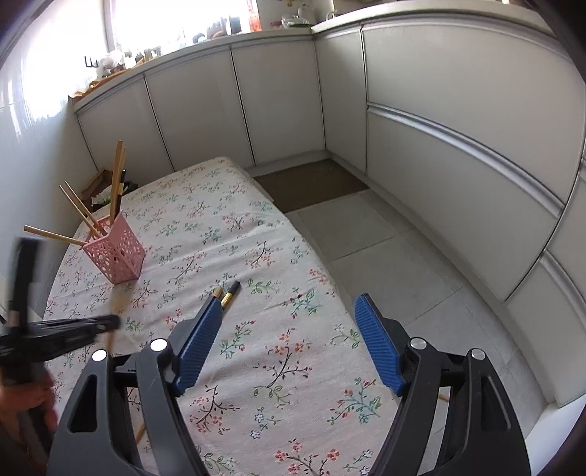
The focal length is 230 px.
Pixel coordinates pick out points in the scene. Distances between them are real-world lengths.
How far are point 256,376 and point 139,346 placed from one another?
0.167m

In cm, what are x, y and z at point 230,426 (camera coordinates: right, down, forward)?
(-5.5, 17.3, 15.5)

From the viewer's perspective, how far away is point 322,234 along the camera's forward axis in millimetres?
797

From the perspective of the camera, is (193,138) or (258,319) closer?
(258,319)

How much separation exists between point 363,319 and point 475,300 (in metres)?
0.668

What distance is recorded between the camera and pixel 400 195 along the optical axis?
73.1 cm

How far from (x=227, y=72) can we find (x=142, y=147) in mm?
517

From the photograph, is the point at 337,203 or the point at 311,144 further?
the point at 311,144

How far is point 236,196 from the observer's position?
45.2 centimetres

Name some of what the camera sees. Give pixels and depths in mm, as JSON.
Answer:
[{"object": "holder", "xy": [115, 253], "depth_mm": 276}, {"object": "tiled floor", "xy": [385, 256], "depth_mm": 680}, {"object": "brown mat", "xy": [311, 183], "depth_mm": 1057}]

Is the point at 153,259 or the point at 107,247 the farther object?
the point at 153,259

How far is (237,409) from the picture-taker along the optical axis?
0.168 meters

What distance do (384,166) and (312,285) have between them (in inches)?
26.82

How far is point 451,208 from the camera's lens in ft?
1.673

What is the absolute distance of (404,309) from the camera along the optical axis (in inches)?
21.08

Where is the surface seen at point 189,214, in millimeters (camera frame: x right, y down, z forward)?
(-206, -57, 433)

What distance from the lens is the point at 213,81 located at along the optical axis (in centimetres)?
76.5

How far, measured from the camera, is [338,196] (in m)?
0.960
